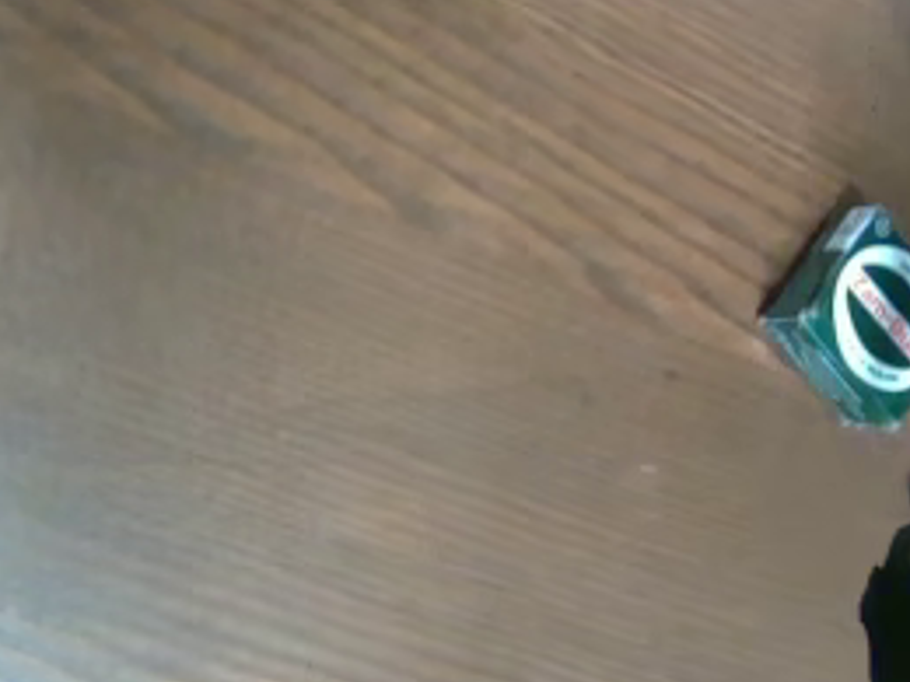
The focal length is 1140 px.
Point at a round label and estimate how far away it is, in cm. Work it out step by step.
Pixel: (883, 288)
Edge pixels: (889, 246), (889, 389)
Apparent size = 389 - 246 = 143 px
Actual size ≈ 5.5 cm
Distance from the camera = focal length · actual size / apparent size = 1140 · 5.5 / 143 = 43.8 cm
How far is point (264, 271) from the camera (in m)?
0.39
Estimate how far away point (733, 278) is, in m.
0.45
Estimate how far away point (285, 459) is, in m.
0.38
